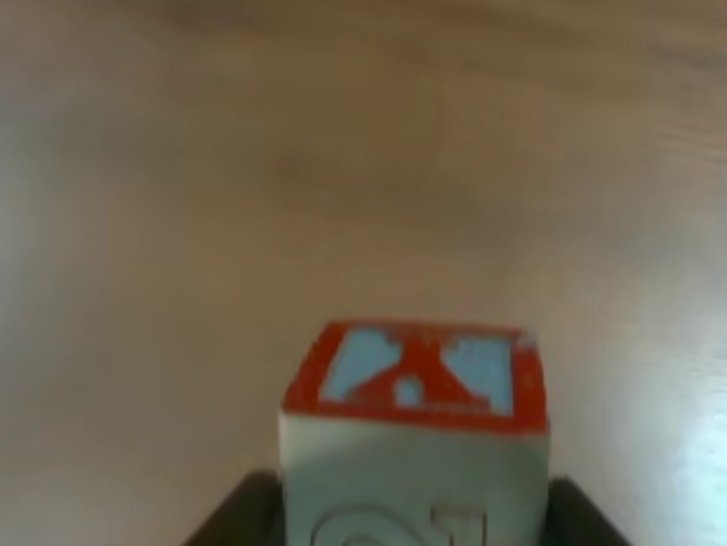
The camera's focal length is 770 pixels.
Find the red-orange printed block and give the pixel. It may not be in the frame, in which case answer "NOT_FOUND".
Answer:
(415,485)
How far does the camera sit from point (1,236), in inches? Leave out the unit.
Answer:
8.5
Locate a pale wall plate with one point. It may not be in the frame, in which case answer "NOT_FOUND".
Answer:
NOT_FOUND
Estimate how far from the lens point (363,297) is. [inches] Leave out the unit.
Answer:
8.2
